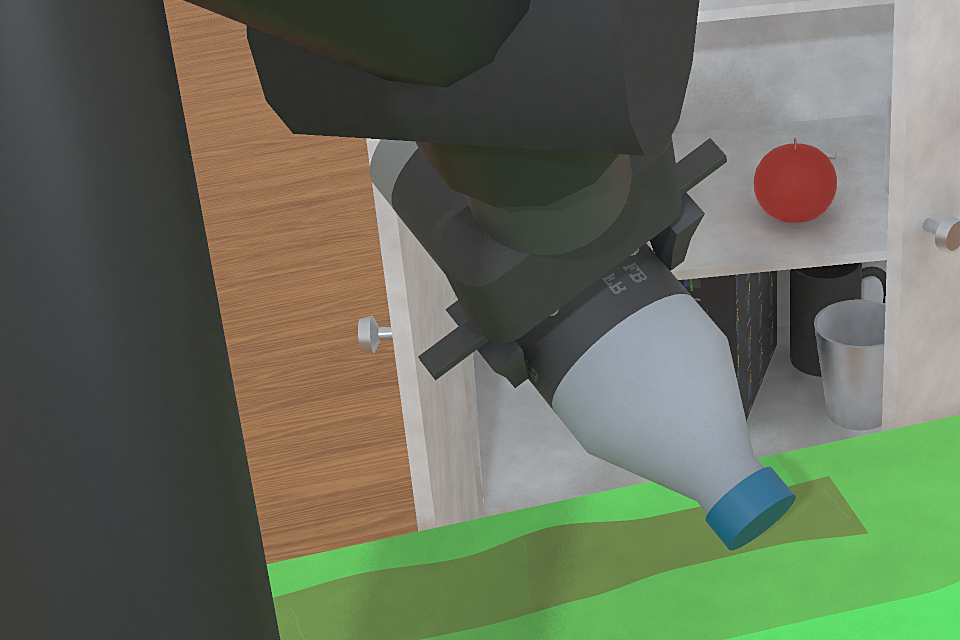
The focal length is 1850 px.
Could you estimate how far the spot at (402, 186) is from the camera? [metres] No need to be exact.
0.69 m
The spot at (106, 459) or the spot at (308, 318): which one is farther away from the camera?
the spot at (308, 318)
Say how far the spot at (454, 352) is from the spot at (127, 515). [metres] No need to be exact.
0.32 m
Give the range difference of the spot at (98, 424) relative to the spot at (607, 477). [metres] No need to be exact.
-1.48 m
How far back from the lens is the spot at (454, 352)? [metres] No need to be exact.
0.62 m
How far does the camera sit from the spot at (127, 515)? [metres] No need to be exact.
0.30 m
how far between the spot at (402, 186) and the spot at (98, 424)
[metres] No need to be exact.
0.40 m
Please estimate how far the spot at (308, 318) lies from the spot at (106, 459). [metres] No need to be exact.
2.28 m
